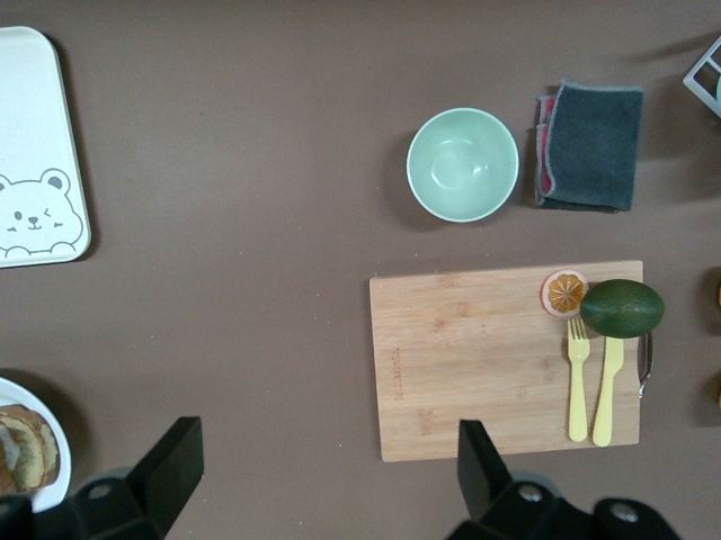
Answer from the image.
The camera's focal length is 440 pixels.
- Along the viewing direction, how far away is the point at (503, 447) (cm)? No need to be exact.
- Maybe 55 cm.
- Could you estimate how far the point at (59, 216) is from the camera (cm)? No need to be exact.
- It's about 53 cm away.
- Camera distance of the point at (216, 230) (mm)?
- Around 529 mm.
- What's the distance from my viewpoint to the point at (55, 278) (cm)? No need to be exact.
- About 54 cm.
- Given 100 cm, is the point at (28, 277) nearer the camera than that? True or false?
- true
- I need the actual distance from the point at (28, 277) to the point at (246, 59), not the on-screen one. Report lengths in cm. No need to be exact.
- About 38 cm.
